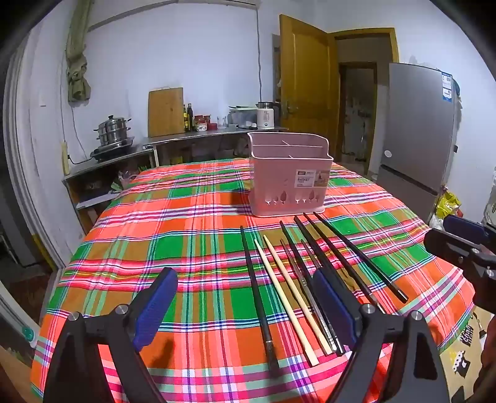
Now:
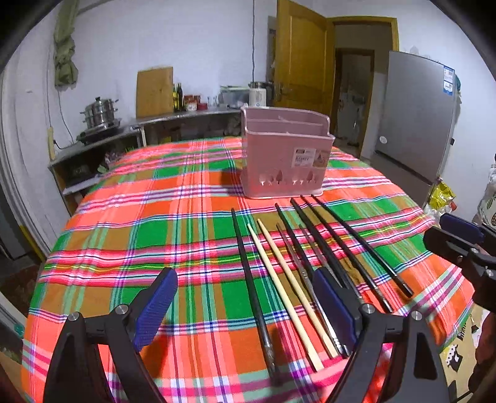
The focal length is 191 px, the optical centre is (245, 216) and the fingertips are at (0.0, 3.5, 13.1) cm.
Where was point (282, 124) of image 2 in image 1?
[285, 147]
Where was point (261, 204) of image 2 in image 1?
[267, 222]
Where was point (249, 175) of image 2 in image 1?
[256, 196]
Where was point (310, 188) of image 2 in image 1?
[312, 206]
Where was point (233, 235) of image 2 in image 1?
[241, 249]
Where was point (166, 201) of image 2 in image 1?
[181, 218]
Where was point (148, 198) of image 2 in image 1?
[164, 216]
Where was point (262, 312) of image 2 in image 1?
[265, 314]
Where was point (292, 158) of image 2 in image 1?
[295, 179]
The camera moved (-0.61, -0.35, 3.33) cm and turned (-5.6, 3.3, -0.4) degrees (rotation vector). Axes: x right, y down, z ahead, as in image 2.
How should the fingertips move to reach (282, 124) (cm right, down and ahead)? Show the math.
Same point in image 1: (285, 147)
Lens distortion: too large to triangulate
Depth ≈ 28.9 cm
Right of the camera ≈ 6.1 cm
Down from the camera ≈ -15.6 cm
From the fingertips = (right, down, depth) - fingertips = (6.1, -15.6, 28.9) - (0.0, 3.5, 13.1) = (6.1, -19.1, 15.8) cm
Between the fingers? no
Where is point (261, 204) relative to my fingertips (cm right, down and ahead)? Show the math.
Same point in image 1: (267, 222)
Lens distortion: small
Corrected for the turn = (267, 222) rotated by (5.6, -3.3, 0.4) degrees = (256, 203)
Parallax in x = 256 - 261 = -5 px, too small to triangulate
Depth ≈ 30.3 cm
Right of the camera = (x - centre x) · depth / focal length = (261 - 245) · 30.3 / 191 = 2.5 cm
Down from the camera = (y - centre y) · depth / focal length = (204 - 216) · 30.3 / 191 = -1.9 cm
From the fingertips = (right, down, depth) - fingertips = (2.5, -1.9, 30.3) - (0.0, 3.5, 13.1) = (2.5, -5.4, 17.2) cm
Between the fingers? no
